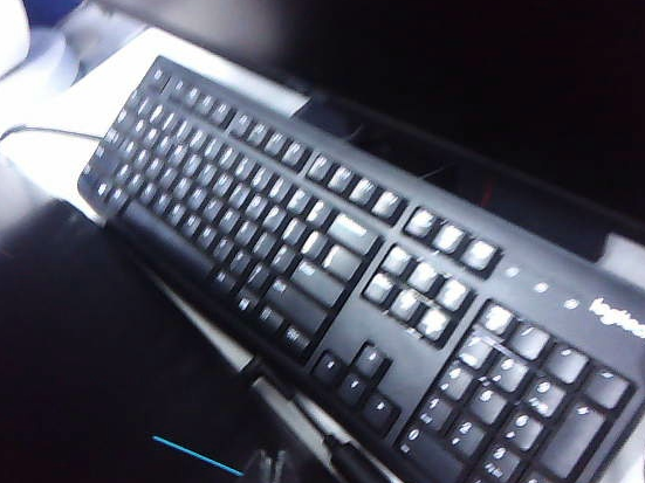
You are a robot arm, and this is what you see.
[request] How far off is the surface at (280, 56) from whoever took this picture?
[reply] 28.1 centimetres.
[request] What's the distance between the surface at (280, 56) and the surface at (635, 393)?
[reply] 22.9 centimetres.
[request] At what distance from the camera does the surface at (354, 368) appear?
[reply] 26.9 centimetres.
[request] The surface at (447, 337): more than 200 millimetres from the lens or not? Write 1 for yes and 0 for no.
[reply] 1
